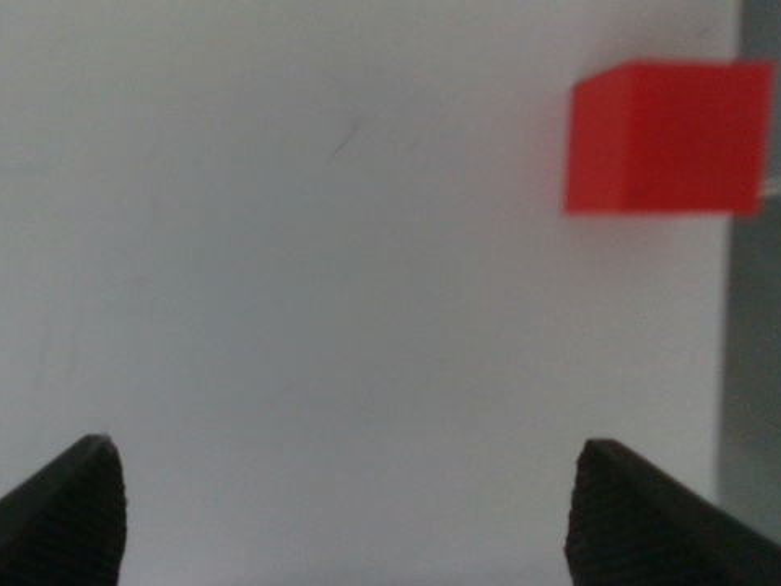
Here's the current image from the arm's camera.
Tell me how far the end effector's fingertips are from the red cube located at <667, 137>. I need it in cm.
Measured from the fingertips, the red cube located at <667, 137> is 19.5 cm away.
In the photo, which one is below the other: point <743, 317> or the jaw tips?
In the photo, the jaw tips are below point <743, 317>.
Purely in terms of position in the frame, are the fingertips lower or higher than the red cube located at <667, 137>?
In the frame, the fingertips appear lower than the red cube located at <667, 137>.
